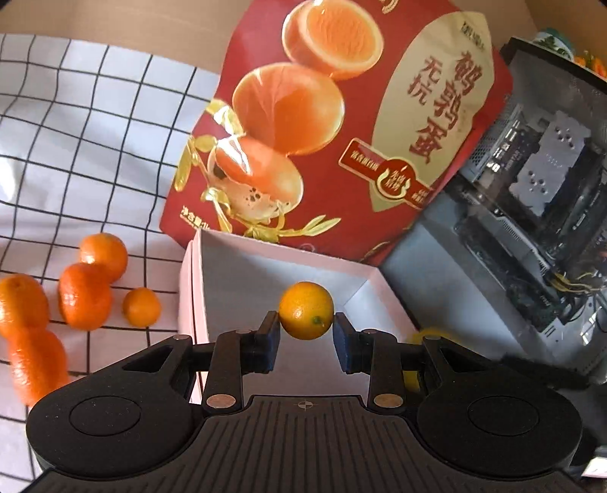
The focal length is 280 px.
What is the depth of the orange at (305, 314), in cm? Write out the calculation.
Real size: about 2.8 cm
Opposite edges: (302, 339), (310, 282)
Size in the image = sqrt((310 - 302)^2 + (339 - 282)^2) = 58 px
Distance = focal length * real size / size in the image = 280 * 2.8 / 58 = 13.5 cm
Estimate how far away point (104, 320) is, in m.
0.151
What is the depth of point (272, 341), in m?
0.103
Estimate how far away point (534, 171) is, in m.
0.223
